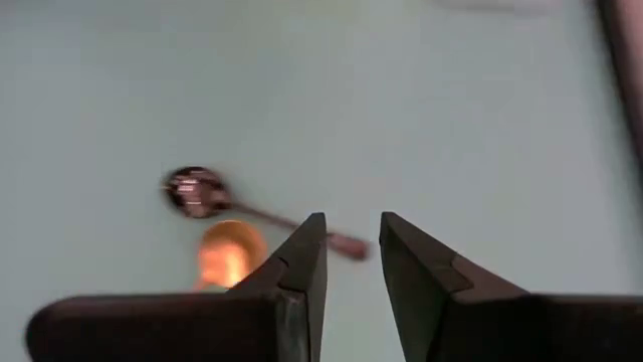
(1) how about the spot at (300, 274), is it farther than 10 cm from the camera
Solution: no
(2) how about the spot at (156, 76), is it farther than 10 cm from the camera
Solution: yes
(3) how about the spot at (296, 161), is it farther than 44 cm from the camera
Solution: no
